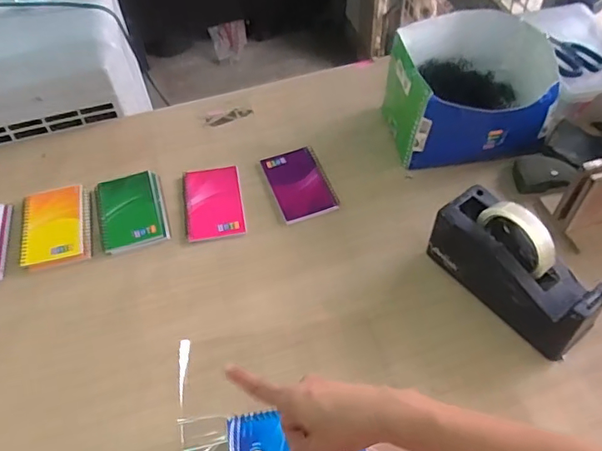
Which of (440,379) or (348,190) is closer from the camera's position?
(440,379)

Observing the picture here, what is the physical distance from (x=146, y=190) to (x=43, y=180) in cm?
20.6

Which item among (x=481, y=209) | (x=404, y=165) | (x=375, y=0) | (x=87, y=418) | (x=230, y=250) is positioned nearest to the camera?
(x=87, y=418)

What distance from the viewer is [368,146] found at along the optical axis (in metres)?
0.846

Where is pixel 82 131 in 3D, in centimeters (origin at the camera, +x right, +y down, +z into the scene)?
(-39.1, -16.9, 91.3)

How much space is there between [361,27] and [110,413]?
235.5cm

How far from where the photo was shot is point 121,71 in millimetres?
878

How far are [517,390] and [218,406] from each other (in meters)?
0.341

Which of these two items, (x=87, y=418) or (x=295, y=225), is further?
(x=295, y=225)

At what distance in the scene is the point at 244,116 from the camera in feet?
2.966

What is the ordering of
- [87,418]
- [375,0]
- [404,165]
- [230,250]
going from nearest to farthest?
[87,418] < [230,250] < [404,165] < [375,0]

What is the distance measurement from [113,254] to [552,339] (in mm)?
581

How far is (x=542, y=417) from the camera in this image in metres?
0.569

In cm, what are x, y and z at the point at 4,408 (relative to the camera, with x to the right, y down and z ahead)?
(-34.9, 21.6, 59.7)

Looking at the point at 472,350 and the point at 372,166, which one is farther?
the point at 372,166

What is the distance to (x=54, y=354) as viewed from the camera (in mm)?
636

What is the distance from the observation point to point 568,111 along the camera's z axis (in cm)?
85.8

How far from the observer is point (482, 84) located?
0.888 m

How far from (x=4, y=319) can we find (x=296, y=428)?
45.8cm

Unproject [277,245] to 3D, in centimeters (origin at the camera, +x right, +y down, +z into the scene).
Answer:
(-3.3, 2.9, 72.1)

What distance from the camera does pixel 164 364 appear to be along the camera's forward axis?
0.607 meters

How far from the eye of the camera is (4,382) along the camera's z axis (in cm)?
61.9

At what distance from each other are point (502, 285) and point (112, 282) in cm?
50.7
